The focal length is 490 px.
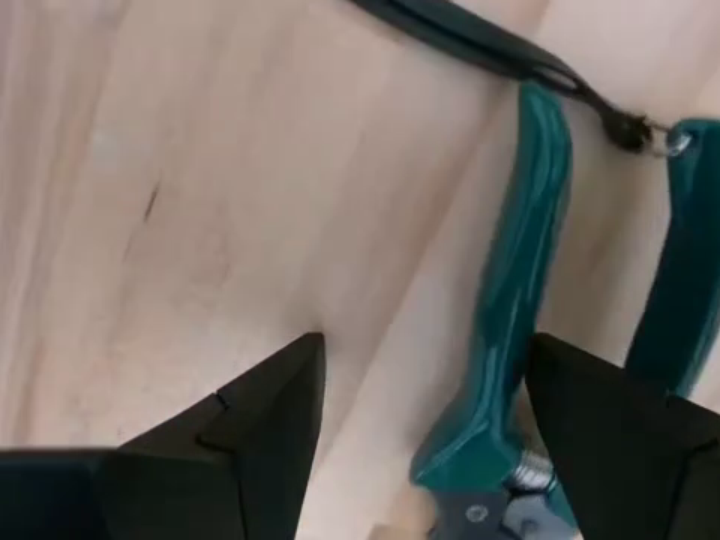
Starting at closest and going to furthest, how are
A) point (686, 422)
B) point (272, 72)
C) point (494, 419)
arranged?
1. point (686, 422)
2. point (272, 72)
3. point (494, 419)

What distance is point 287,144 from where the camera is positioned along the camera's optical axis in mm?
91

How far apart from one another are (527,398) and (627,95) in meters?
0.070

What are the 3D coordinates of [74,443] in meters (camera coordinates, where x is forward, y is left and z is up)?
(0.113, 0.065, -0.040)

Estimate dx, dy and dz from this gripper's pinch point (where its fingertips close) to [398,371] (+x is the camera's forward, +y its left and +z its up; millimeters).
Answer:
(4, 7, -3)

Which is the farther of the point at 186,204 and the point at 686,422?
the point at 186,204

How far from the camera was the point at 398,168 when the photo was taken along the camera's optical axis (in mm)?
94

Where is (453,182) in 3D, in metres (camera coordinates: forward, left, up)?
(0.096, -0.019, 0.017)

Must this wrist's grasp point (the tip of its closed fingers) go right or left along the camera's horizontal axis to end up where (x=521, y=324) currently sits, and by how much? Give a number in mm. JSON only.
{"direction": "right", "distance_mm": 18}

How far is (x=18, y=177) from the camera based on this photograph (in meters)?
0.091

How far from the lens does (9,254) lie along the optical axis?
96 millimetres

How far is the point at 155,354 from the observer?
10.6 cm

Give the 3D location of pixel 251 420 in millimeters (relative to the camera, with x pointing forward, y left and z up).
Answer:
(68, 15, -21)

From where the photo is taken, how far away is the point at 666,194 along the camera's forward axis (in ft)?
0.329

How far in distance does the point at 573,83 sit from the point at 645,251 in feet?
0.139

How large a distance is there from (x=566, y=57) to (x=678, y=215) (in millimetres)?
38

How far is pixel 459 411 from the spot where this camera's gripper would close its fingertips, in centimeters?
1.5

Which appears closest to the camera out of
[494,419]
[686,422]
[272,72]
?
[686,422]

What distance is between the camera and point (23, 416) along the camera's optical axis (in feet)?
0.360

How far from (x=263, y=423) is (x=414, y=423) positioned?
58mm

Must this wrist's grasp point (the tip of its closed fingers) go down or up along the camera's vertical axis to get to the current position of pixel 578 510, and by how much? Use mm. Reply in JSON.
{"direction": "down", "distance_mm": 22}

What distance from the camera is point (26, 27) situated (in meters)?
0.082

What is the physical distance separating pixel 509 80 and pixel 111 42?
2.75 inches

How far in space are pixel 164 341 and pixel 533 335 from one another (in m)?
0.078

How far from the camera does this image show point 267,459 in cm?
7.1

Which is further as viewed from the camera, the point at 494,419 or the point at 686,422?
the point at 494,419

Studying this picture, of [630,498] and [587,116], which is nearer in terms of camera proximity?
[630,498]
